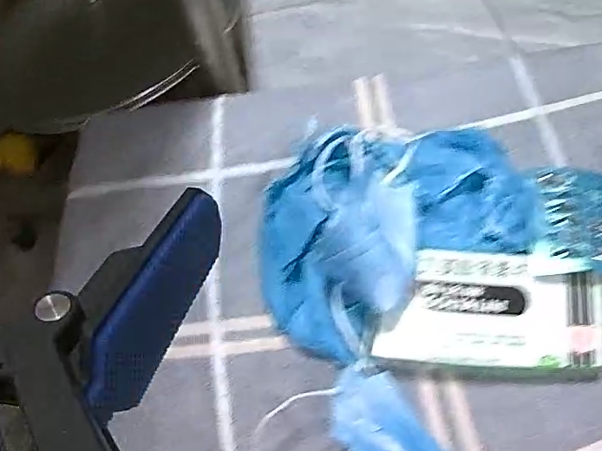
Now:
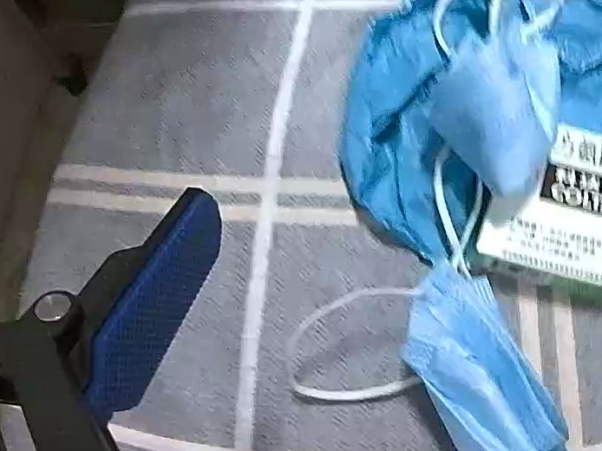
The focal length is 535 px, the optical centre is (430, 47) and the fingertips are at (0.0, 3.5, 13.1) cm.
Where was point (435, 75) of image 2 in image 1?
[321, 226]
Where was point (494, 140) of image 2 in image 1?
[367, 278]
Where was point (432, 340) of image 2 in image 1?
[352, 422]
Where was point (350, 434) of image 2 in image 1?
out of view
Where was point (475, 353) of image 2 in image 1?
[383, 426]
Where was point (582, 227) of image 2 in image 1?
[455, 324]
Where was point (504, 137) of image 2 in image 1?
[375, 273]
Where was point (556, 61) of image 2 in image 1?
[413, 200]
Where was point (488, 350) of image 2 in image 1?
[392, 423]
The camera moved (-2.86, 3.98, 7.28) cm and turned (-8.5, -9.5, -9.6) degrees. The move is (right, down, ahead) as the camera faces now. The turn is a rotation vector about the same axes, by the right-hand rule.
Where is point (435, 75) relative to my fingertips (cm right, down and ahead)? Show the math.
Match in image 1: (321, 226)
Lens distortion: too large to triangulate
Estimated depth: about 25.3 cm
Right of the camera = (x - centre x) * depth / focal length = (435 - 430) * 25.3 / 535 = 0.2 cm
Down from the camera = (y - centre y) * depth / focal length = (75 - 47) * 25.3 / 535 = 1.3 cm
From the fingertips = (right, down, depth) - fingertips = (0.2, 1.3, 25.3) - (0.0, 3.5, 13.1) = (0.2, -2.2, 12.2) cm
Is that point where the fingertips would close? no
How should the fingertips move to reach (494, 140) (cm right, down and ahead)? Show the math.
Match in image 1: (367, 278)
Lens distortion: too large to triangulate
Estimated depth: about 19.7 cm
Right of the camera = (x - centre x) * depth / focal length = (494 - 430) * 19.7 / 535 = 2.4 cm
Down from the camera = (y - centre y) * depth / focal length = (140 - 47) * 19.7 / 535 = 3.4 cm
From the fingertips = (right, down, depth) - fingertips = (2.4, 3.4, 19.7) - (0.0, 3.5, 13.1) = (2.4, -0.1, 6.6) cm
Is that point where the fingertips would close? no
